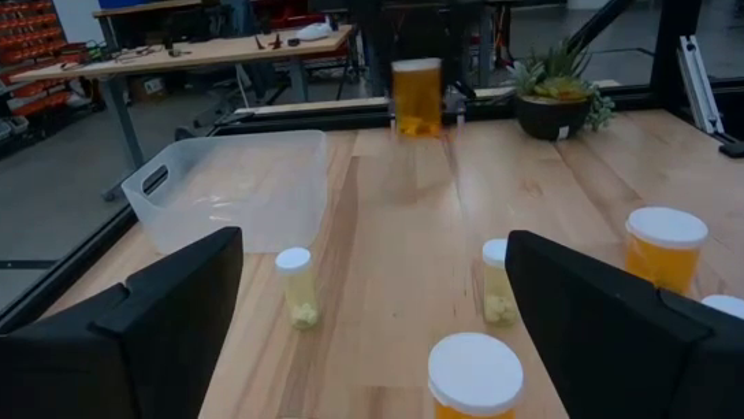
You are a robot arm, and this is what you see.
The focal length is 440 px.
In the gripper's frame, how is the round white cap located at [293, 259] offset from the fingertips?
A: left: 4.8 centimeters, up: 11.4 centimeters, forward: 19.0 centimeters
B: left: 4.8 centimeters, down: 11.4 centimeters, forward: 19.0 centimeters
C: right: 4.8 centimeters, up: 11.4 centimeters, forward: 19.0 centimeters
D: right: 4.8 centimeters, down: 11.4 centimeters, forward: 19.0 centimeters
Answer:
B: left: 4.8 centimeters, down: 11.4 centimeters, forward: 19.0 centimeters
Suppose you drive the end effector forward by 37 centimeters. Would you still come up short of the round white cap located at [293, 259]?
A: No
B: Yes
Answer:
A: No
